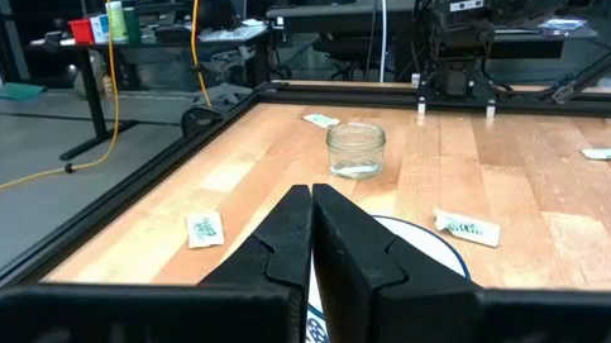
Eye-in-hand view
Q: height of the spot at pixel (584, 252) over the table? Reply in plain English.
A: It's 0.000 metres up.
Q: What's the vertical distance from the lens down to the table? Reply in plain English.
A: It's 0.247 metres up.
